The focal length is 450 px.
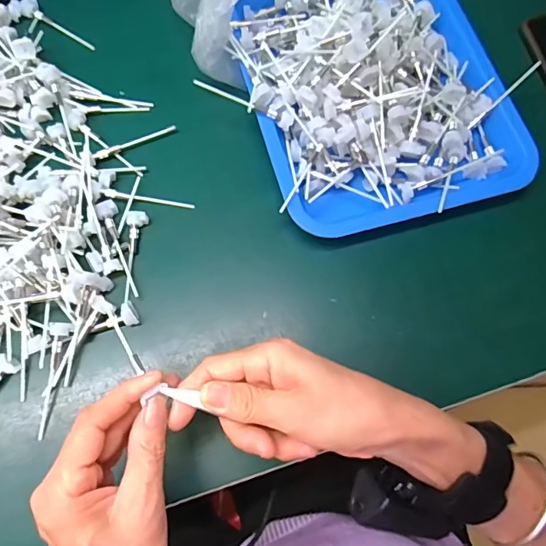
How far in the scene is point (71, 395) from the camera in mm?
342

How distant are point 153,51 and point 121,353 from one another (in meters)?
0.298

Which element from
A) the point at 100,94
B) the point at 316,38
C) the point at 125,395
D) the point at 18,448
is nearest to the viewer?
the point at 125,395

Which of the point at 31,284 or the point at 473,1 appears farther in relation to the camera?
the point at 473,1

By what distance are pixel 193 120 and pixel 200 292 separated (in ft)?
0.544

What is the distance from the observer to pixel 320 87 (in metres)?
0.380

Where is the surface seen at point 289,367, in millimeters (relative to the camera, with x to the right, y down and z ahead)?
(9, 54, 261)

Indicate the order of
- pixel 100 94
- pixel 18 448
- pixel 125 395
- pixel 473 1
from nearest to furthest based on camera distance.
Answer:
pixel 125 395, pixel 18 448, pixel 100 94, pixel 473 1

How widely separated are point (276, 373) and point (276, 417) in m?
0.024

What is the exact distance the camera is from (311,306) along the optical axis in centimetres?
37.6

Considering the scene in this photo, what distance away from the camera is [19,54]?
400 millimetres

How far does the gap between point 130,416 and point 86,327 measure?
11.6 centimetres

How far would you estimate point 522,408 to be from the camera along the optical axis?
1194 millimetres

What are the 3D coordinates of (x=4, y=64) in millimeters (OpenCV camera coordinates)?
(-257, -199, 413)

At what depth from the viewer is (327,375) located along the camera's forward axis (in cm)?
25.6

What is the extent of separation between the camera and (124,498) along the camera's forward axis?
0.768ft

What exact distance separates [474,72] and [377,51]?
0.386 feet

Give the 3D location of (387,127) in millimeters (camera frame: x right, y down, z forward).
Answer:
(97, -125, 387)

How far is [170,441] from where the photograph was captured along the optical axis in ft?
1.199

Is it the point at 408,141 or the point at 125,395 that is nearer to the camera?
the point at 125,395

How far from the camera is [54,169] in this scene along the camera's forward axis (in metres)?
0.387

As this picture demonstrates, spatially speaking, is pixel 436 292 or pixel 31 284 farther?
pixel 436 292

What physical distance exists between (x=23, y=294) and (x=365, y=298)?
0.274 meters
